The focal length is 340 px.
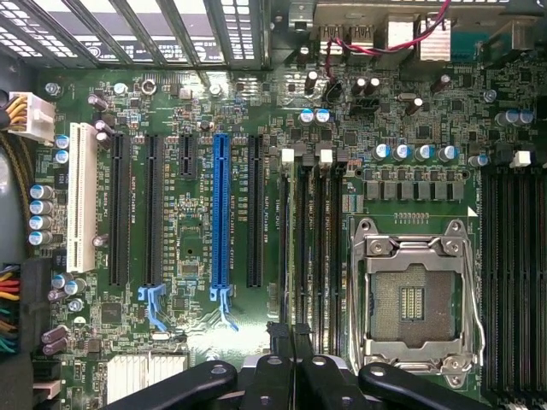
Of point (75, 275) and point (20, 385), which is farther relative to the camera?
point (75, 275)

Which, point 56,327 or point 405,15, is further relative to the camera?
point 56,327

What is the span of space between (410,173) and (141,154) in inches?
6.59

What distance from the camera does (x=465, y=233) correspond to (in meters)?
0.208

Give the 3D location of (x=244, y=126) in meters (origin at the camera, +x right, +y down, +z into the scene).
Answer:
(-0.017, -0.051, 0.209)

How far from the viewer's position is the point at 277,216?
208mm

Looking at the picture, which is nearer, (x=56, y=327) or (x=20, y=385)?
(x=20, y=385)

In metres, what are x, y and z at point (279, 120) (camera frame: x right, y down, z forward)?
(0.004, -0.055, 0.209)

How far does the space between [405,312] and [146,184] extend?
6.95 inches

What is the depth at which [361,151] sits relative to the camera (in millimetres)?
209

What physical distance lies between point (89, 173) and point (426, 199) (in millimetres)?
205

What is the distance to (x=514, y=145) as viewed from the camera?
0.690 ft

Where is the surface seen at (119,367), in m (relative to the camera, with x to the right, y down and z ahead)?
(-0.089, 0.093, 0.194)

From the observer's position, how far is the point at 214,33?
0.169 metres

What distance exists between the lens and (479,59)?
0.691 feet

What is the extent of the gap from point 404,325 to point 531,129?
14.8cm

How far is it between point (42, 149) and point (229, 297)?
147 mm

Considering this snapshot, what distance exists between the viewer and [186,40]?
0.177 meters

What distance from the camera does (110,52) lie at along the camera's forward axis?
191 millimetres

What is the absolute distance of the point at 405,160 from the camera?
20.9 centimetres

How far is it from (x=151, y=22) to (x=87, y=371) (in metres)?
0.202
